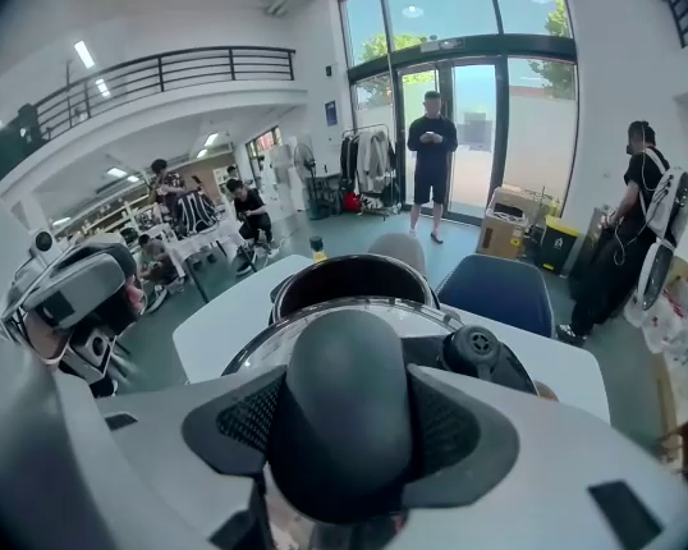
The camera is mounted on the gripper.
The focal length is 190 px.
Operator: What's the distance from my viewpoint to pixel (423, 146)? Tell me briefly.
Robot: In camera coordinates, pixel (423, 146) has a depth of 2137 millimetres.
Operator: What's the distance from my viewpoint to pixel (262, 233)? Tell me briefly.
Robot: In camera coordinates, pixel (262, 233) has a depth of 3544 millimetres.
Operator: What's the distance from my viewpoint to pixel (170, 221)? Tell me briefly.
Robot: In camera coordinates, pixel (170, 221) has a depth of 1886 millimetres.
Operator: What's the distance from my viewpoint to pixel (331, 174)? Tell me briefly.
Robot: In camera coordinates, pixel (331, 174) has a depth of 4453 millimetres.
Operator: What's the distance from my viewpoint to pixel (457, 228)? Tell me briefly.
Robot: In camera coordinates, pixel (457, 228) has a depth of 3198 millimetres.
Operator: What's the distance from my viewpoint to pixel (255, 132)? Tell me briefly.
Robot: In camera coordinates, pixel (255, 132) has a depth of 5656 millimetres.
